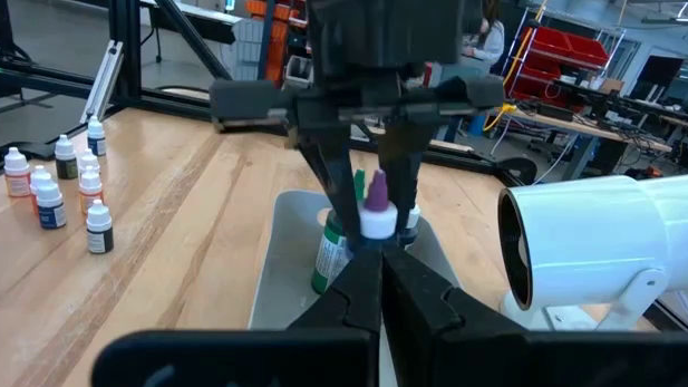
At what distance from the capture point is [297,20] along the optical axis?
88.23 inches

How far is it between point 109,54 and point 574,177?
3220mm

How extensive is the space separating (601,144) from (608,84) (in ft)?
2.21

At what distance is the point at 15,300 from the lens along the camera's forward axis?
0.834 feet

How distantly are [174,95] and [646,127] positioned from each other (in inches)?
163.24

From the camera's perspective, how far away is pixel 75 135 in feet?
1.64

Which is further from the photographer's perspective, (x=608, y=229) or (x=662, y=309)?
(x=662, y=309)

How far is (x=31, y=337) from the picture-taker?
23.4 cm

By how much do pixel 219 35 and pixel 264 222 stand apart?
336.0 cm

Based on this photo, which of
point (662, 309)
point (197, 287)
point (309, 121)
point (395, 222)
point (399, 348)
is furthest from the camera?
point (662, 309)

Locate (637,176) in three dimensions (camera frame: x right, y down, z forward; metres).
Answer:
(1.974, -0.113, 2.412)

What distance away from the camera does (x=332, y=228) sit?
29.0cm

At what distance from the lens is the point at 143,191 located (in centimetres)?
41.3

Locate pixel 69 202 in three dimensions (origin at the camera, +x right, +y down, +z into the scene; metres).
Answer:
(-0.279, 0.009, 0.364)

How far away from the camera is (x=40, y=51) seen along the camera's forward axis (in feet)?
8.69

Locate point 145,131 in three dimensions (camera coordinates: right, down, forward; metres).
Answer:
(-0.310, -0.098, 0.562)

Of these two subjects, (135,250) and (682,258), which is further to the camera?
(135,250)

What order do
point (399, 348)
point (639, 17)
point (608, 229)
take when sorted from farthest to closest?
point (639, 17)
point (608, 229)
point (399, 348)

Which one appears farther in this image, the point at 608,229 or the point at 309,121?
the point at 608,229

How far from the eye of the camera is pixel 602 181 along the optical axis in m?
0.30

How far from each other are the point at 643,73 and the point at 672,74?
23.1 cm

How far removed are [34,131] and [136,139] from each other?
228.5 centimetres

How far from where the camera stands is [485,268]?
0.44 meters
